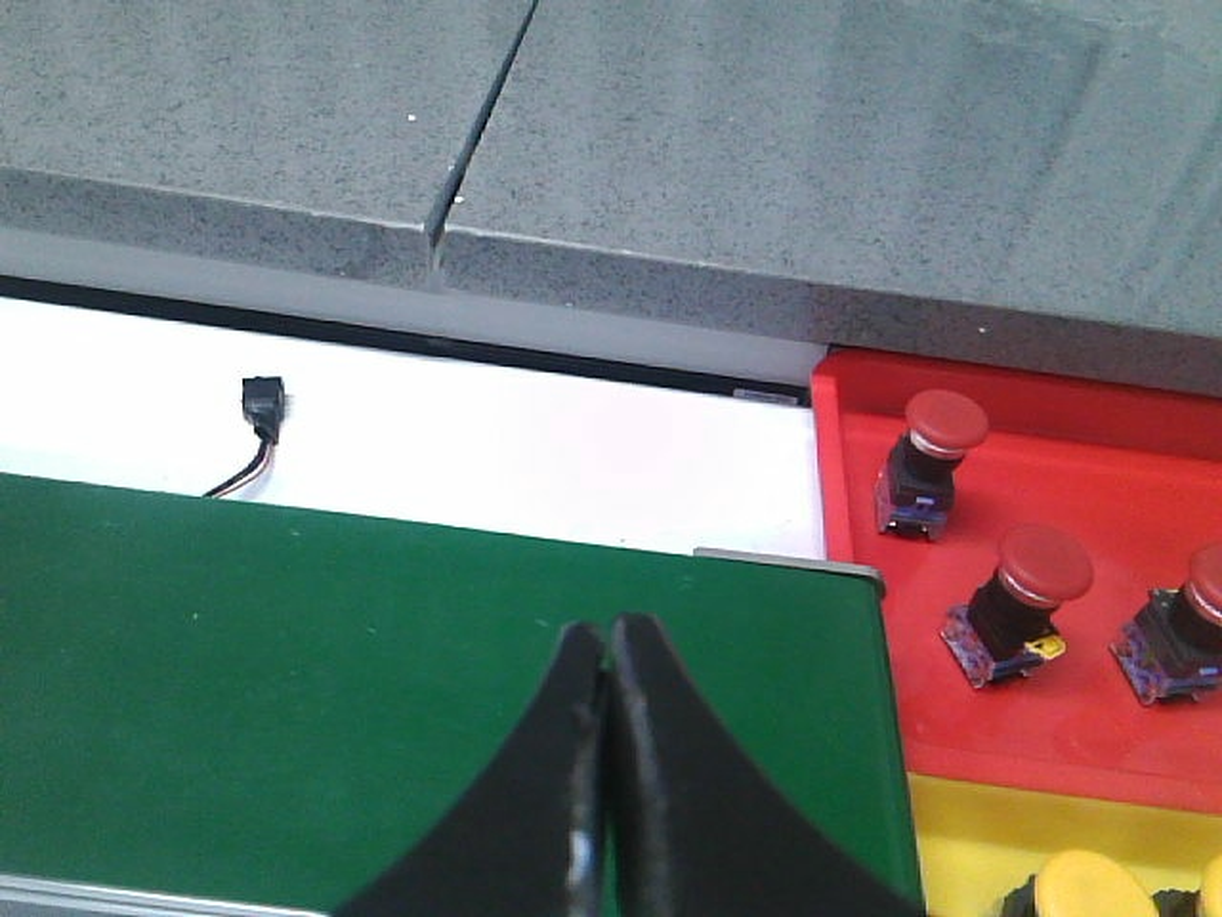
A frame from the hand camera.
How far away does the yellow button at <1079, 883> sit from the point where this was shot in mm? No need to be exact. About 296 mm.
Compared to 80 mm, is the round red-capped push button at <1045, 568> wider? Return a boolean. False
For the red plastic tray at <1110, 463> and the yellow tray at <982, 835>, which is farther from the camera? The red plastic tray.
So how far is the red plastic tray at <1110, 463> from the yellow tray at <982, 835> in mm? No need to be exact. About 256 mm.
